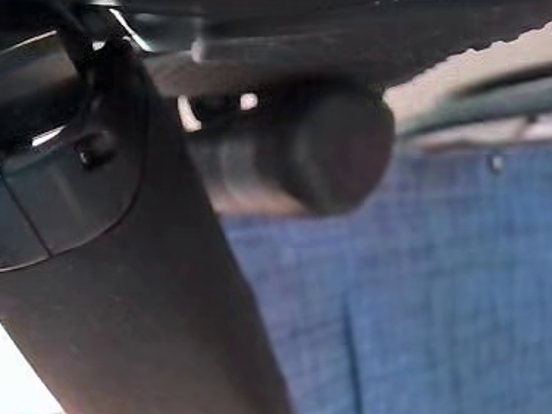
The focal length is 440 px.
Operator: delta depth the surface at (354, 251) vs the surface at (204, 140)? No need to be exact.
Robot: roughly 185 mm
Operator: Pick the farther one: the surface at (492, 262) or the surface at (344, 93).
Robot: the surface at (492, 262)
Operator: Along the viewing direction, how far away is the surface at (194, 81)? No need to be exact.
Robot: roughly 87 mm
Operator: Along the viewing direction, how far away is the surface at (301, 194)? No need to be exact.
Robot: roughly 107 mm
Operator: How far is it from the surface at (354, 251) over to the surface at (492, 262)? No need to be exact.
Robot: roughly 132 mm
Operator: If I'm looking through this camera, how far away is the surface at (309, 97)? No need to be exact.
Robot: roughly 101 mm
